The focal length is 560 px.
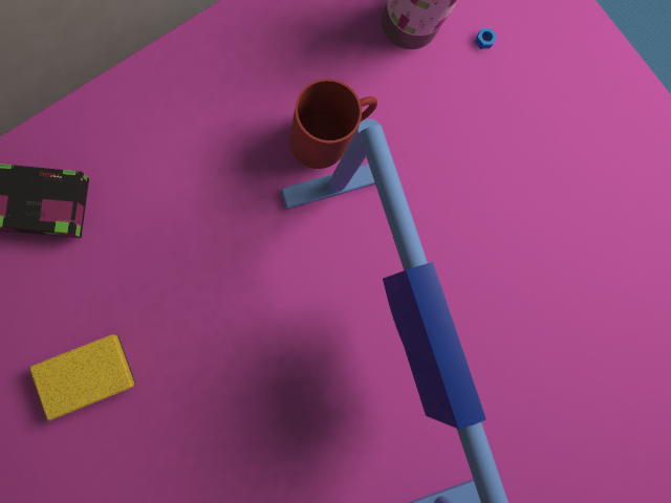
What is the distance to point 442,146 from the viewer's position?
0.834m

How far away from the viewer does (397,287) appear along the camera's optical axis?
59.5 cm

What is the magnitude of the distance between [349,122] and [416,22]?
16.5cm

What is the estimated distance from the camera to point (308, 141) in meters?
0.705

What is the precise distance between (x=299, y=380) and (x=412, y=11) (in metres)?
0.518

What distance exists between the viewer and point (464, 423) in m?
0.542

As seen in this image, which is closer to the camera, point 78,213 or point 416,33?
point 78,213

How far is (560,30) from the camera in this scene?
34.95 inches

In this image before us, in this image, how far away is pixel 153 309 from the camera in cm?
74.0

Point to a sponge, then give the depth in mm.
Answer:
(82, 376), 692 mm

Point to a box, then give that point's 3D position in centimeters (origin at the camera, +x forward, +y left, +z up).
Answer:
(18, 198), at (69.8, 41.1, 6.9)

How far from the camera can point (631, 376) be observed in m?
0.829

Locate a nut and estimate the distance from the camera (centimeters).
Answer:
(489, 35), 86.1 centimeters

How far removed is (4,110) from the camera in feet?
3.793

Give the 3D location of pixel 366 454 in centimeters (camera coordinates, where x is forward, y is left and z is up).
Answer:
(75.8, -4.1, -27.3)

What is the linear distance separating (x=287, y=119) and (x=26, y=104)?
2.412 ft

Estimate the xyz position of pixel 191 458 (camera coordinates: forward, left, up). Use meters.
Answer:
(0.723, 0.189, -0.272)

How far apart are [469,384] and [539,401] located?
12.21 inches

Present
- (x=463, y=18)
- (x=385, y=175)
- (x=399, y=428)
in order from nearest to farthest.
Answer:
1. (x=385, y=175)
2. (x=399, y=428)
3. (x=463, y=18)

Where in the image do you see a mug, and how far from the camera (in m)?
(326, 121), 0.808 m
